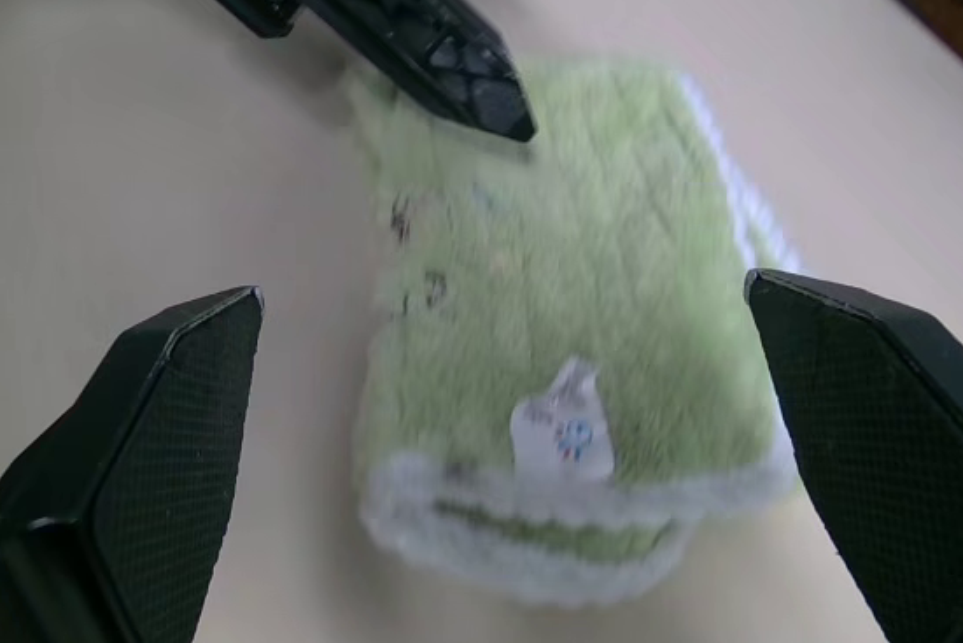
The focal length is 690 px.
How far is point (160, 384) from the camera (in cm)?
6.9
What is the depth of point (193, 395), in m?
0.08
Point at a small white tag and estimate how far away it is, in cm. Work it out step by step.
Pixel: (564, 426)
Edge pixels: (509, 432), (604, 417)
Apparent size = √((604 - 509)² + (432 - 417)²) = 96 px
Actual size ≈ 2.3 cm
Distance = focal length × actual size / apparent size = 690 × 2.3 / 96 = 16.5 cm
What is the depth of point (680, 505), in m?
0.16
